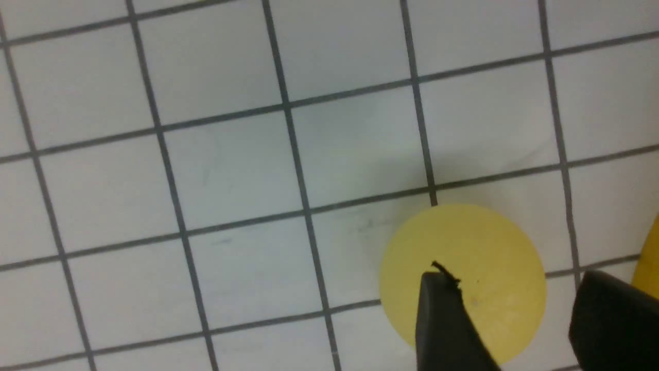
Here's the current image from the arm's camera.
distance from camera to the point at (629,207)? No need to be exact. Roughly 17 cm.
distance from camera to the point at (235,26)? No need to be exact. Roughly 17 cm.
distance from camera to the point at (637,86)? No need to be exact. Roughly 17 cm.
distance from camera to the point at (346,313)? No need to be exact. Roughly 18 cm.
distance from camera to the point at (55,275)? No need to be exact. Roughly 18 cm.
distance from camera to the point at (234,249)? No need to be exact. Roughly 18 cm.
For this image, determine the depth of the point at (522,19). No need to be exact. Roughly 16 cm.
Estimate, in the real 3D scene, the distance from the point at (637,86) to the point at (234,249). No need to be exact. Roughly 16 cm.
